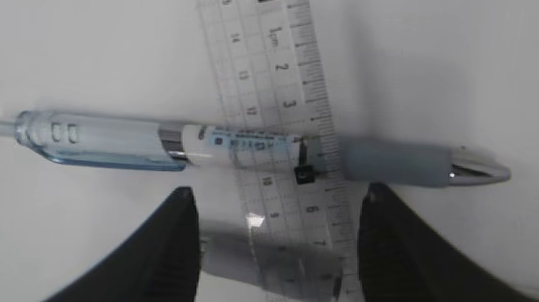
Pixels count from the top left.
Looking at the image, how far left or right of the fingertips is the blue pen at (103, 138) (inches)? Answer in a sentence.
I need to move sideways to line up with the blue pen at (103, 138), and the move is 1.9 inches to the left.

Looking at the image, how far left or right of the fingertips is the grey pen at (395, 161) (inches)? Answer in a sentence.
I need to move sideways to line up with the grey pen at (395, 161), and the move is 1.3 inches to the right.

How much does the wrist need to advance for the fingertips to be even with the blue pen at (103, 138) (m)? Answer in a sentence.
In the pointing direction, the distance still to close between the jaws and the blue pen at (103, 138) is 0.022 meters.

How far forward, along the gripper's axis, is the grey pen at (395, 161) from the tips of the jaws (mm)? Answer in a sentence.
The fingertips would come level with the grey pen at (395, 161) after a forward move of 9 millimeters.

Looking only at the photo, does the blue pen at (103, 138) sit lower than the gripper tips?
No.

